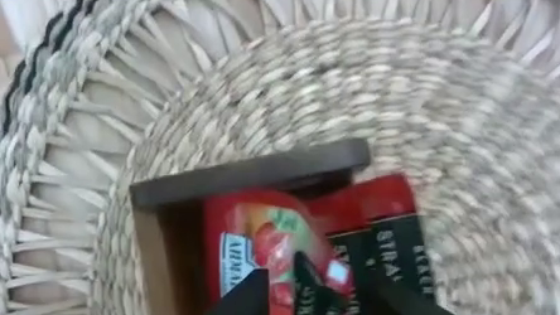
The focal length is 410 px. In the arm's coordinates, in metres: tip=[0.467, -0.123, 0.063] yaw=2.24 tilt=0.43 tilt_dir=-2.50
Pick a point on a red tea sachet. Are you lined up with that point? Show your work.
Red tea sachet: pixel (278, 251)
Where the gripper would land: (312, 279)
Offset right in the image: about -0.009 m
Offset up in the image: about 0.007 m
Image right, in the arm's axes = (cos(yaw), sin(yaw)) = (cos(2.24), sin(2.24)) = (-0.620, 0.784)
Image up, in the arm's axes = (-sin(yaw), cos(yaw)) = (-0.784, -0.620)
Move = offset right * image right + offset up * image up = -0.009 * (-0.620, 0.784) + 0.007 * (-0.784, -0.620) = (0.000, -0.011) m
Goal = tip + move = (0.467, -0.123) + (0.000, -0.011) = (0.467, -0.134) m
Distance to move = sqrt(0.000^2 + (-0.011)^2) = 0.011 m
Lined up (within 0.02 m)? 0.011 < 0.02, so yes
